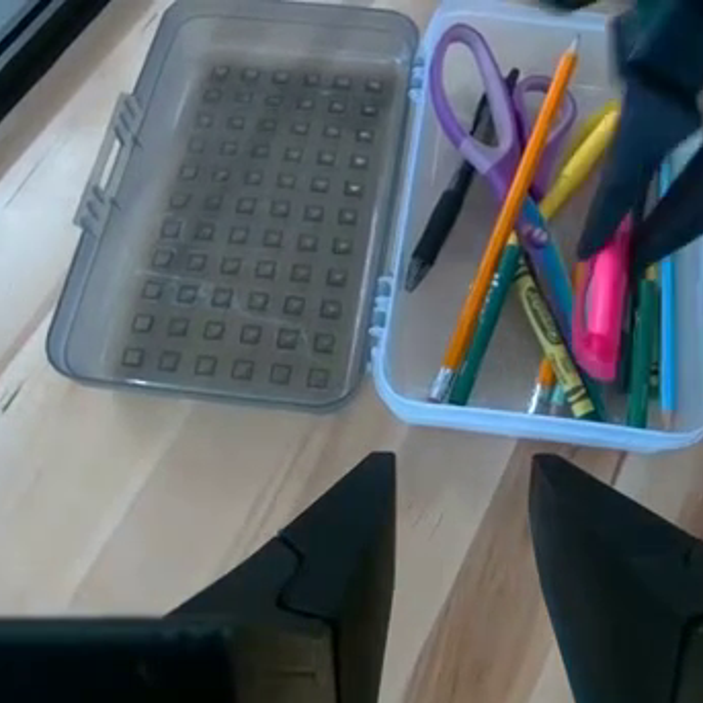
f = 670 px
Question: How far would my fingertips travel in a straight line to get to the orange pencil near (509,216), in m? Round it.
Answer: 0.21

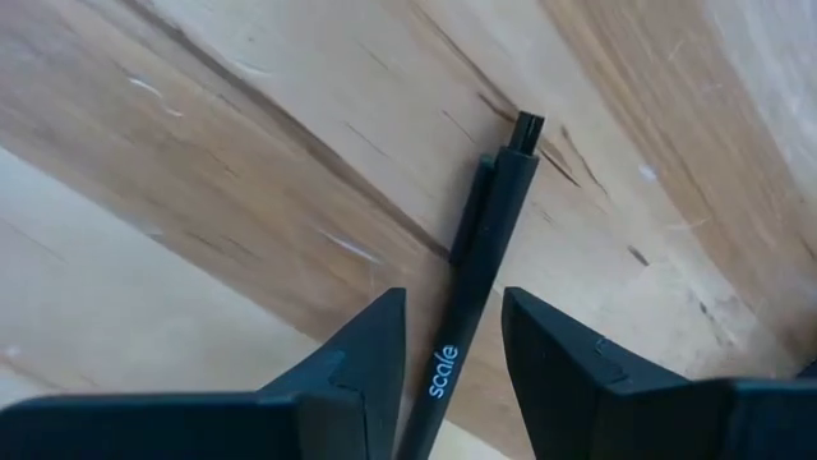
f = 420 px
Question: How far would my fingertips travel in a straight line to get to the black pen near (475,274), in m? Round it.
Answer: 0.01

